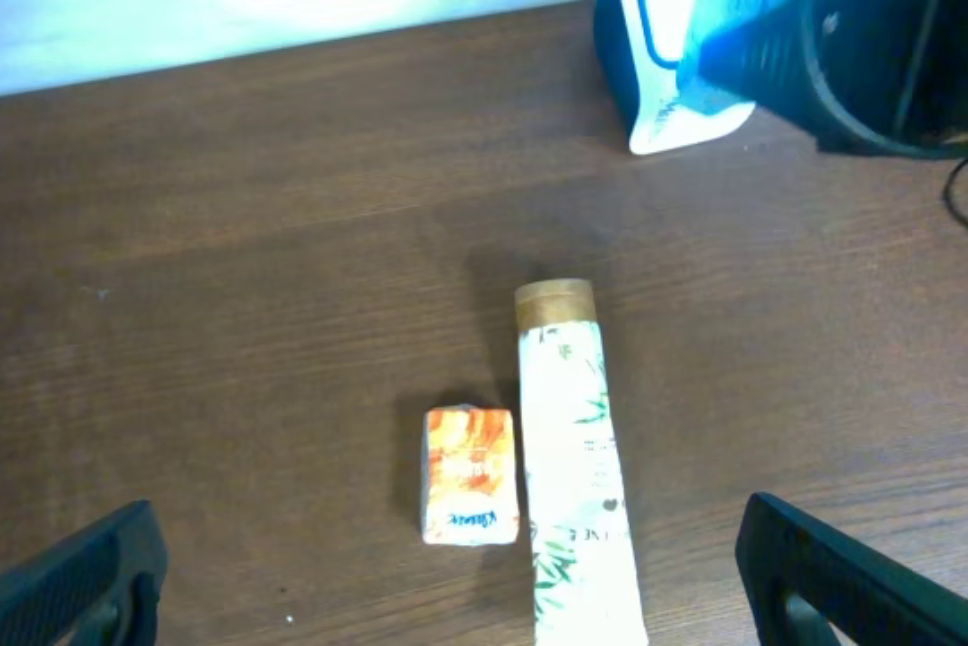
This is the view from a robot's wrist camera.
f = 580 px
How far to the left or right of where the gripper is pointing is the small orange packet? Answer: 1.0 cm right
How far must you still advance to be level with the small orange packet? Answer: Around 18.1 cm
